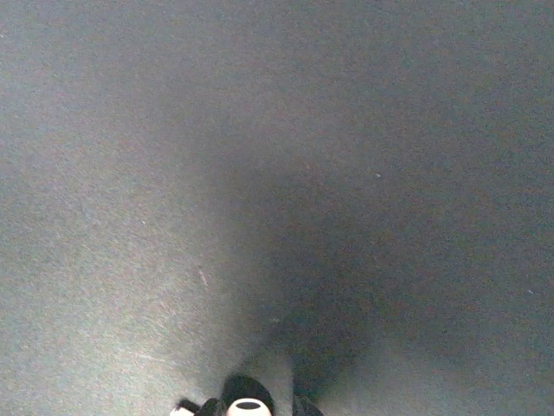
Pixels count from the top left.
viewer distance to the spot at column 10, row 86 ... 0.110 m
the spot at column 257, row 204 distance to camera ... 0.107 m
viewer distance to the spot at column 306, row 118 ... 0.105 m
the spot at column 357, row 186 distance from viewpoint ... 0.105 m
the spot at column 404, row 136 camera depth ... 0.104 m
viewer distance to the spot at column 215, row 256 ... 0.108 m
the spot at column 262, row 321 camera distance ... 0.107 m
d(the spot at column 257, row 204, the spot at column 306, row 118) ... 0.028 m
